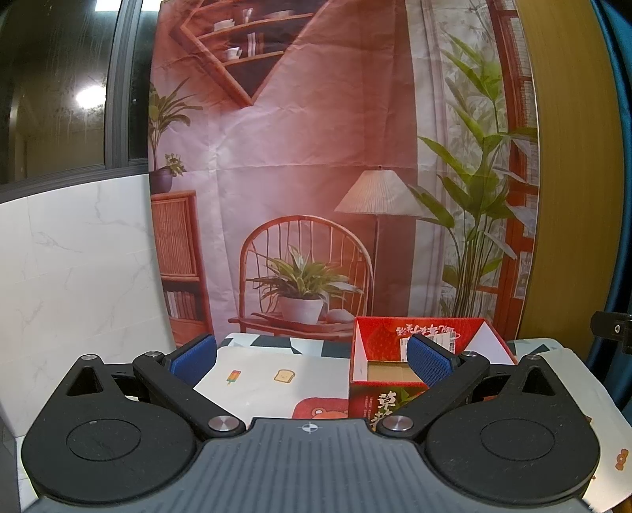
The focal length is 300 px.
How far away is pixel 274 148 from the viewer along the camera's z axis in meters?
0.780

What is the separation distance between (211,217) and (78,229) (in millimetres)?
567

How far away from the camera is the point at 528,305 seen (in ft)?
2.442

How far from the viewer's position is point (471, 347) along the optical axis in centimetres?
57.8

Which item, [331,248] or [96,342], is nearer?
[331,248]

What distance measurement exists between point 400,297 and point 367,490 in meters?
0.843

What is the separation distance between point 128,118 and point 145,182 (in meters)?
0.353

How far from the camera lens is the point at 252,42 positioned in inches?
26.91

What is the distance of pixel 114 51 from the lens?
84.1 centimetres

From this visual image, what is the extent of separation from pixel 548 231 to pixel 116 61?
1.788 metres

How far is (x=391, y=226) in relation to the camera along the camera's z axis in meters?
0.783

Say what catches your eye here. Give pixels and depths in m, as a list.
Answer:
- red strawberry box (382, 343): 0.632 m
- white cloth (257, 389): 0.589 m

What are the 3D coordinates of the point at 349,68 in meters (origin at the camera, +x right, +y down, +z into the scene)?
(0.107, -0.539, 0.667)

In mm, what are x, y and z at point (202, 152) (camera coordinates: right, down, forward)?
(-333, -349, 818)

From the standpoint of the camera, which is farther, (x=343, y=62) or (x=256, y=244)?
(x=256, y=244)

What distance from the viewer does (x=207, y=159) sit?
0.822 metres

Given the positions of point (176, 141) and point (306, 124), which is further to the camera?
point (176, 141)

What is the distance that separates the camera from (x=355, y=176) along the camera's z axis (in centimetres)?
76.2
